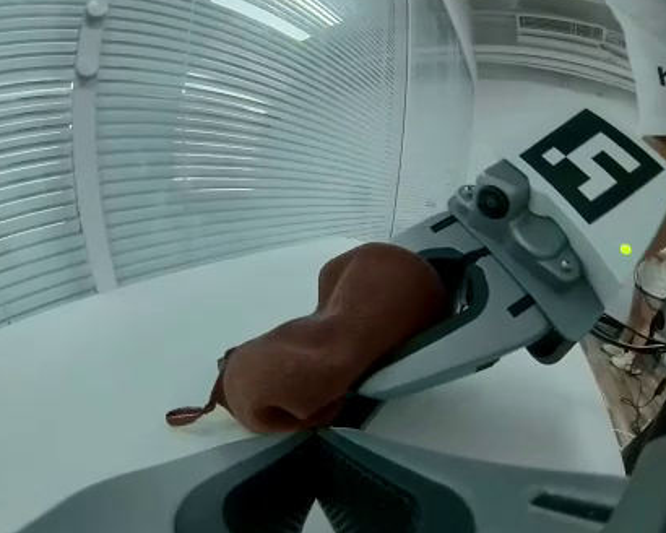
the point at 236,311/the point at 449,135 closer to camera = point at 236,311
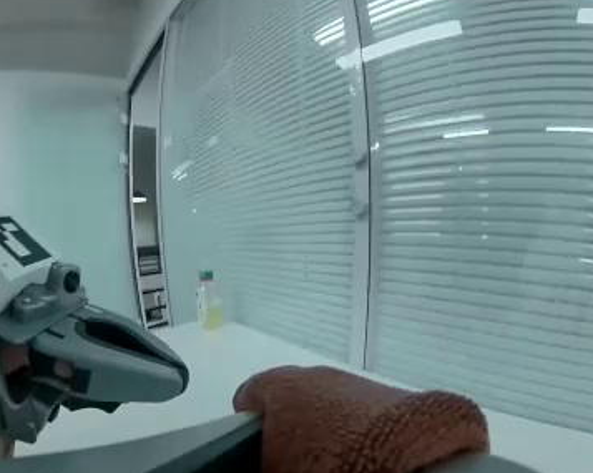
the point at 504,443/the point at 321,73 closer to camera = point at 504,443
